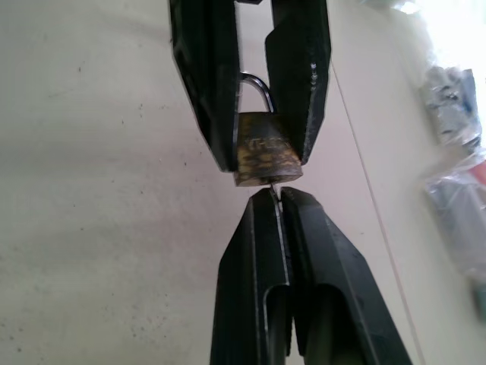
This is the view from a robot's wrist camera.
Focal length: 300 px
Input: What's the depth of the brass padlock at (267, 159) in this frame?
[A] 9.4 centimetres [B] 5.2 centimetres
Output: [A]
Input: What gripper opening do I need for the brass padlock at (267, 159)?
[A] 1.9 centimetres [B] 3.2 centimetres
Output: [A]
